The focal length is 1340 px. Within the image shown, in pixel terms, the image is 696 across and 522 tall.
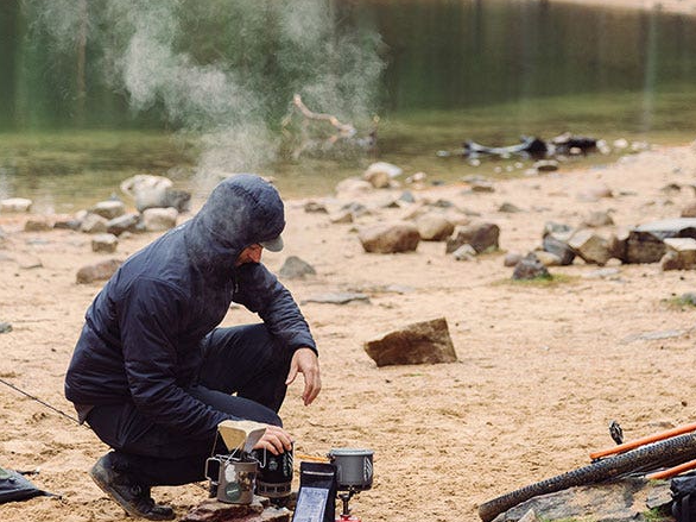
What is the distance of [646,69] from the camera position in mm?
31922

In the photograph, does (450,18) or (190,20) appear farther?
(450,18)

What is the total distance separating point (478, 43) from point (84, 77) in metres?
14.1

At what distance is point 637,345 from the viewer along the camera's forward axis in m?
7.78

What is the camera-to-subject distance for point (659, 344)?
25.4 feet

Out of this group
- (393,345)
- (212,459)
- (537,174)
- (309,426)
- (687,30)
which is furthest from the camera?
(687,30)

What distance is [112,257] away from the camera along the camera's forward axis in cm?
1180

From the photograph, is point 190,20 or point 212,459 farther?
point 190,20

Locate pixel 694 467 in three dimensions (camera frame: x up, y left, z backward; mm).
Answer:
(-740, -1238, -4821)

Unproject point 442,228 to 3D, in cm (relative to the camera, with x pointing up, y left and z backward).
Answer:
(30, -87, -1242)

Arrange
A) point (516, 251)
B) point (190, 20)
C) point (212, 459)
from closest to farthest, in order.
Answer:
point (212, 459), point (516, 251), point (190, 20)

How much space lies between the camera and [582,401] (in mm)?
6606

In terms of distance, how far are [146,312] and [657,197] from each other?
10855 millimetres

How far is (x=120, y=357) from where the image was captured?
4.82m

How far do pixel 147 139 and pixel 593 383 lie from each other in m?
14.2

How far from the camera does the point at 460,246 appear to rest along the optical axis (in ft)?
38.7

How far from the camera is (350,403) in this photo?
6785 mm

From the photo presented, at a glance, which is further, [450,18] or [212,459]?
[450,18]

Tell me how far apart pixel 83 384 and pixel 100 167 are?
43.8ft

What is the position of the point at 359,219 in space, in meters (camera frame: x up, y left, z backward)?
(0.43, -0.12, -14.06)

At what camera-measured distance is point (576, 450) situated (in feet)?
18.8

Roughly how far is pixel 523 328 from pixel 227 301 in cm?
402

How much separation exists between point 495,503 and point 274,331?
3.47ft
